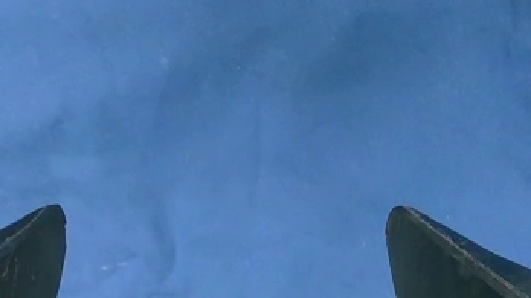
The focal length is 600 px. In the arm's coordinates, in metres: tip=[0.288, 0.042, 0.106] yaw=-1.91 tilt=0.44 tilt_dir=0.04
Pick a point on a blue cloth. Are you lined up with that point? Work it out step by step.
Blue cloth: pixel (229, 16)
Going straight down, the gripper lands at: (267, 90)
Error right in the image: about -0.014 m
Error up in the image: about 0.028 m
Image right, in the arm's axes = (cos(yaw), sin(yaw)) = (cos(-1.91), sin(-1.91)) = (-0.333, -0.943)
Image up, in the arm's axes = (-sin(yaw), cos(yaw)) = (0.943, -0.333)
Move = error right * image right + error up * image up = -0.014 * (-0.333, -0.943) + 0.028 * (0.943, -0.333) = (0.031, 0.004) m
Target = tip + move = (0.288, 0.042) + (0.031, 0.004) = (0.319, 0.046) m
Distance to move = sqrt(0.031^2 + 0.004^2) = 0.031 m
Lined up (within 0.02 m)? 0.031 >= 0.02, so no
